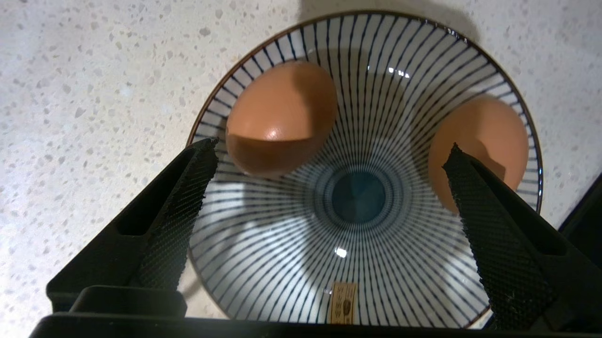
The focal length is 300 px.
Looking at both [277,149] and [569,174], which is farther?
[569,174]

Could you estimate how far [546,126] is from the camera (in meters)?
0.181

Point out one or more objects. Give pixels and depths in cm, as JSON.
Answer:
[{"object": "striped plate", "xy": [282, 277], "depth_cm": 17.7}]

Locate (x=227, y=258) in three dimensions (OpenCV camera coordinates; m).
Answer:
(-0.040, 0.049, 0.165)

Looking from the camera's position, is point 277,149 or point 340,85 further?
point 340,85

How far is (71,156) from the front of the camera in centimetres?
16.7

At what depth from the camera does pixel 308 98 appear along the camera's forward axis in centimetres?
13.0

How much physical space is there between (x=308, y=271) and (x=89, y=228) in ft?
0.424

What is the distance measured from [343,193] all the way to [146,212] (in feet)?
0.373

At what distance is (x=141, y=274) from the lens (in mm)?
69

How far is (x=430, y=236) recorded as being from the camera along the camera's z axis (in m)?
0.177

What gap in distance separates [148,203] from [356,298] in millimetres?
138

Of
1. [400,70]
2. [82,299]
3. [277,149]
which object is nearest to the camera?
[82,299]

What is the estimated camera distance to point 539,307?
0.070m

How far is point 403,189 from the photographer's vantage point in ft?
0.579

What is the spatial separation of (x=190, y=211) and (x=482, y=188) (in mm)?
94

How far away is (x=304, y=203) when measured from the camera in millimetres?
175

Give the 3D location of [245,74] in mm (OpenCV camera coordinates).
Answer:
(-26, -44, 142)
